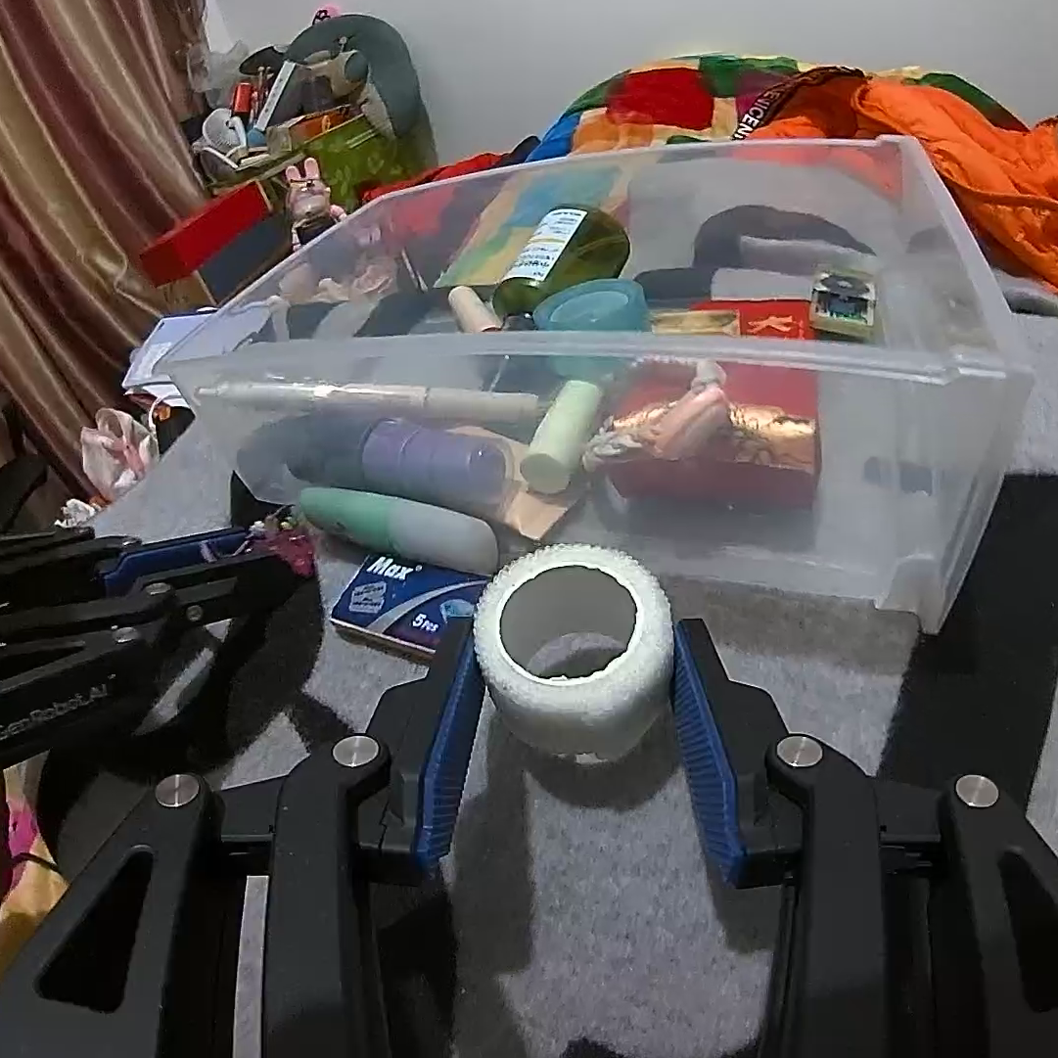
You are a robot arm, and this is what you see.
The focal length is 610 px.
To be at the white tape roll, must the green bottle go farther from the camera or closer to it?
closer
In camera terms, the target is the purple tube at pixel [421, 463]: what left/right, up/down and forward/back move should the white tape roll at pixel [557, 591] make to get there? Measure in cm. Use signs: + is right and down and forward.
(-3.8, -2.8, +3.7)
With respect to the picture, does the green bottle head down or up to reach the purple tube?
down
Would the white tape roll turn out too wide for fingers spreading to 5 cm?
No.
